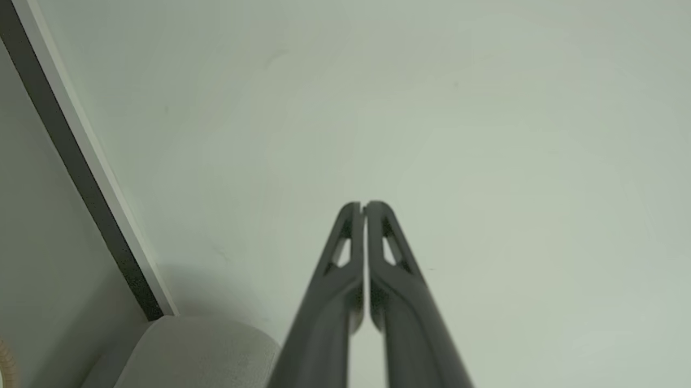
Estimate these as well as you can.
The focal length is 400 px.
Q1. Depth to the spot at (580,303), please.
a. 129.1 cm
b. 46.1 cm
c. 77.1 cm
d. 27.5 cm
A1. c

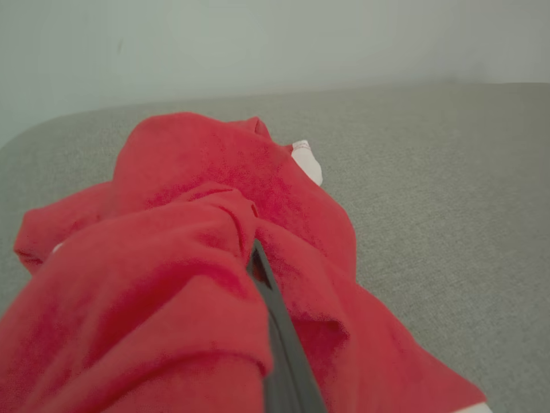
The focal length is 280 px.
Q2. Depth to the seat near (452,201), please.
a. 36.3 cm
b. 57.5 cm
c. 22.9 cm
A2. c

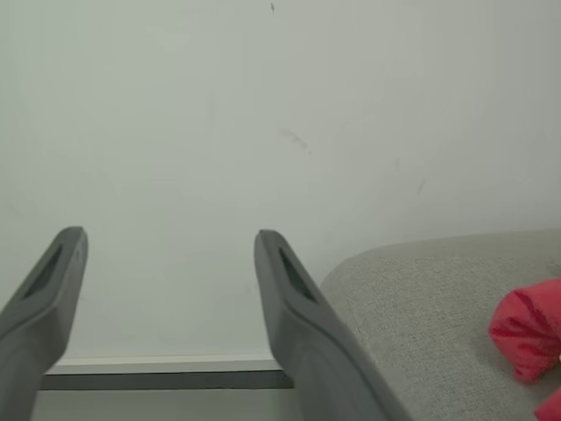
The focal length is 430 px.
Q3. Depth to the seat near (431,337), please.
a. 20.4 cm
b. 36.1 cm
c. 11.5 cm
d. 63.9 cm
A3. b

